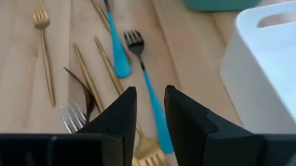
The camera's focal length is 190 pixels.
Project the fingertip-to-blue-handled fork at 157,109 vector onto the approach axis: how long is it?
A) 19.8 centimeters
B) 43.2 centimeters
C) 9.1 centimeters
D) 4.2 centimeters
C
Horizontal alignment with the blue-handled fork at 157,109 requires moving which way, left or right?
A) right
B) left
A
you need to point at the blue-handled fork at 157,109 - up or down in your camera picture?
A) down
B) up
A
